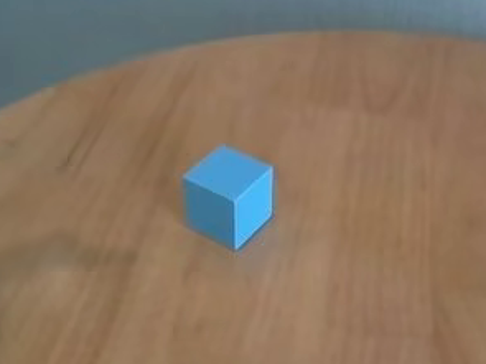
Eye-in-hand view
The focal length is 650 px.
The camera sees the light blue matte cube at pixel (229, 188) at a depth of 29 centimetres.
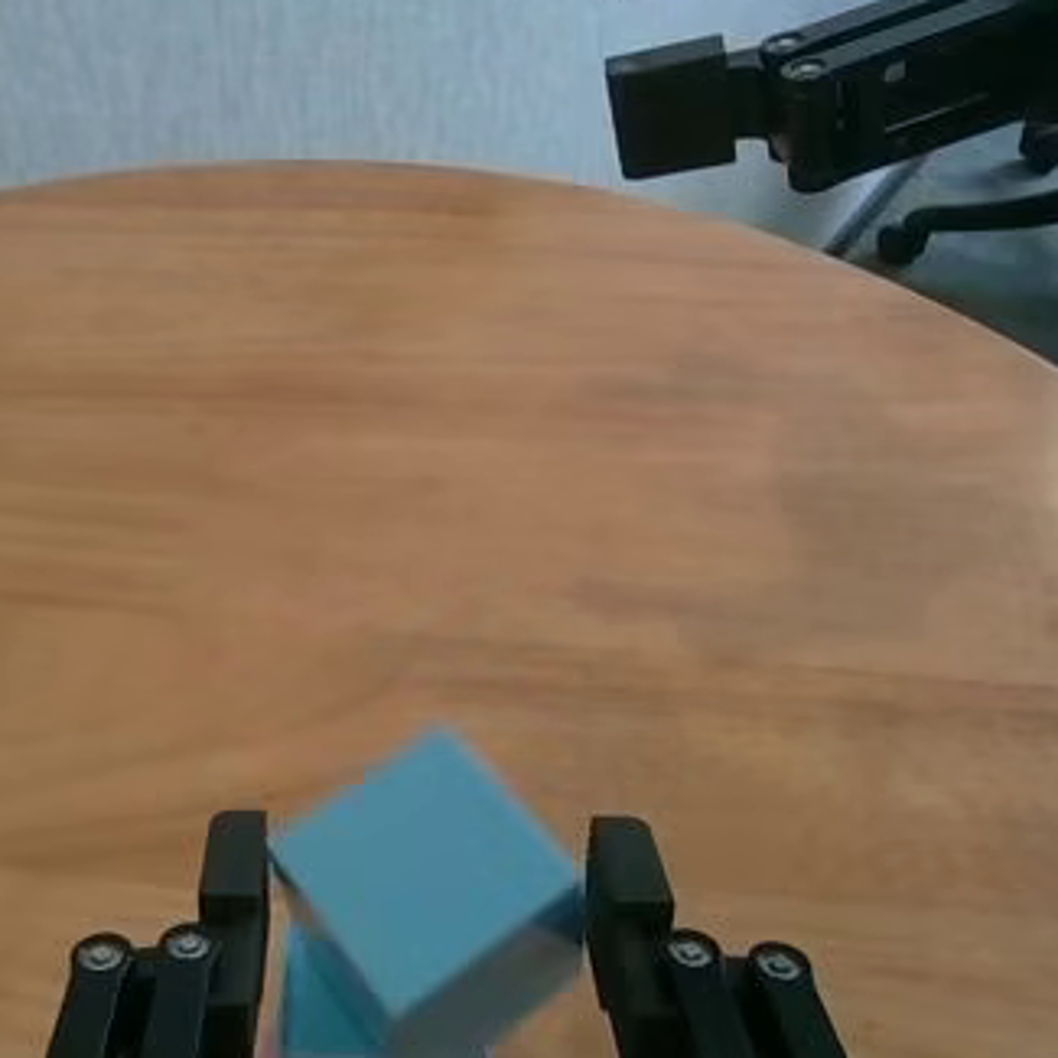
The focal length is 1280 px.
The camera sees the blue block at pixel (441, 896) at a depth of 16 centimetres.
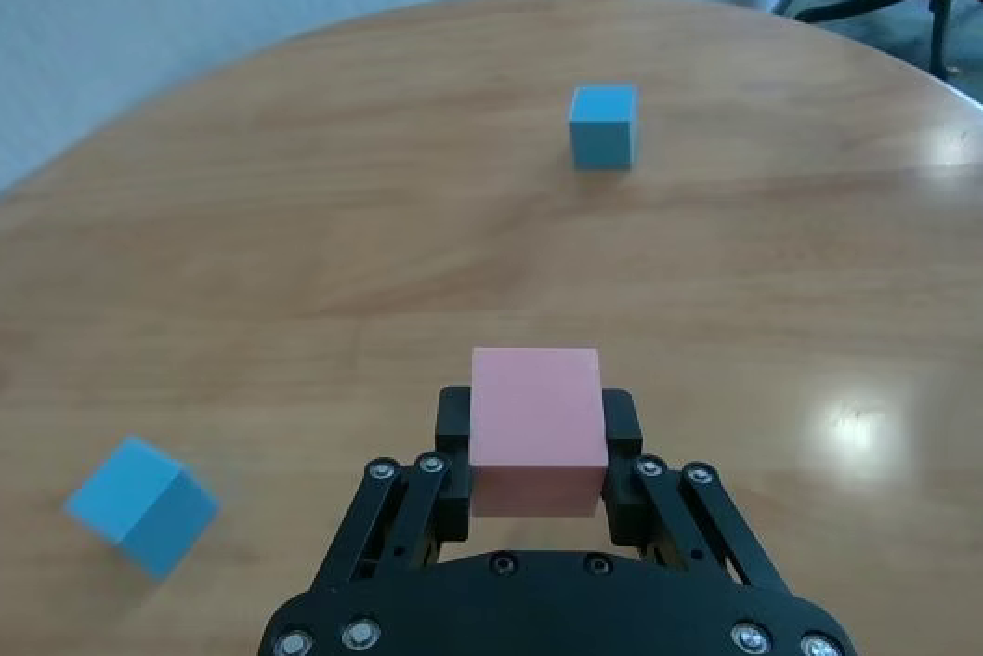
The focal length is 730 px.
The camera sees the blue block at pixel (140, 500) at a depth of 24 centimetres.
